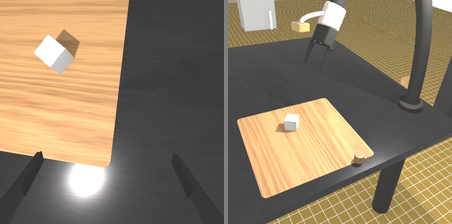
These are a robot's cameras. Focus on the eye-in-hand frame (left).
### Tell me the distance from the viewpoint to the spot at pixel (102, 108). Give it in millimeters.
Close to 247 mm.

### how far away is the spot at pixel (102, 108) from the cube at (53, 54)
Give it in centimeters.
10.7 cm

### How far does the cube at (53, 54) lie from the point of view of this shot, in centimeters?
It's roughly 22.4 cm from the lens.

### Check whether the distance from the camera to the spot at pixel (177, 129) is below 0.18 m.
no

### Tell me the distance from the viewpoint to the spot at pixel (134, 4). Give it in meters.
0.251 m, roughly.

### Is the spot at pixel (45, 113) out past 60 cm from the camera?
no

